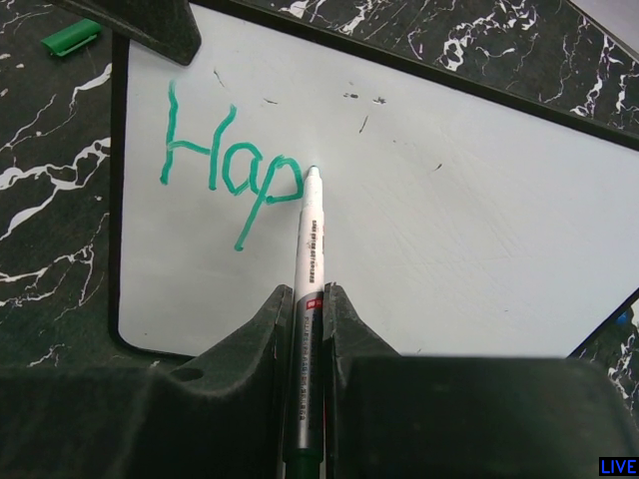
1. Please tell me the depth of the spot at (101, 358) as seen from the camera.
About 28.4 cm.
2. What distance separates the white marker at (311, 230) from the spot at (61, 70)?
About 27.2 cm.
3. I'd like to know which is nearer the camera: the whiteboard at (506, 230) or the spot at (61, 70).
The whiteboard at (506, 230).
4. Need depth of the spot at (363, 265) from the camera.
About 23.9 cm.
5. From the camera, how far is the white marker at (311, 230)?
About 16.0 cm.
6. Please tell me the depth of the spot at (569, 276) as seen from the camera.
About 24.1 cm.
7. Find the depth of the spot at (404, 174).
About 20.4 cm.
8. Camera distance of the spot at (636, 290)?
About 24.8 cm.
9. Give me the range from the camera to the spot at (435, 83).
About 17.6 cm.
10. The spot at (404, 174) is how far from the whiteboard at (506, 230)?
About 6.5 cm.
